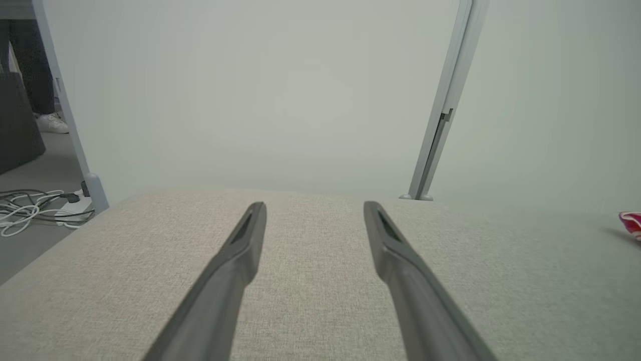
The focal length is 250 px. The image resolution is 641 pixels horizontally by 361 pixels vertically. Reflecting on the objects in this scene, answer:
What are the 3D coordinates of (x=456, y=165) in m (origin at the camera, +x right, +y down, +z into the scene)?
(0.398, -0.030, 0.716)

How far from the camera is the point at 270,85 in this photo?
0.596m

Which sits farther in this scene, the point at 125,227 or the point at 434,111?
the point at 434,111

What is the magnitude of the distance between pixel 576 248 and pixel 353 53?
537mm

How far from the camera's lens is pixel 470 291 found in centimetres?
25.4

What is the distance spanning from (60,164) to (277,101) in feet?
4.835

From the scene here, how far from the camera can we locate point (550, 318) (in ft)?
0.753

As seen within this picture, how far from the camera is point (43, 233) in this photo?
815 millimetres

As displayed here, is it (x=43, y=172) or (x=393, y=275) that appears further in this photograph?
(x=43, y=172)

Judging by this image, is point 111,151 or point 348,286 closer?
point 348,286

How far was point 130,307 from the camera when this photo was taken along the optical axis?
0.215 metres

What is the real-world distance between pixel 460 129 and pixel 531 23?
273mm

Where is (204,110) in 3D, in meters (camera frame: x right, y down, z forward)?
(-0.289, -0.163, 0.616)

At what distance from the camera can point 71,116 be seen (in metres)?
0.603

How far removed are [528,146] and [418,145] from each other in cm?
32.9

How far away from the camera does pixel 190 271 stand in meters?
0.258

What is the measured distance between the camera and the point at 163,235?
0.312 metres
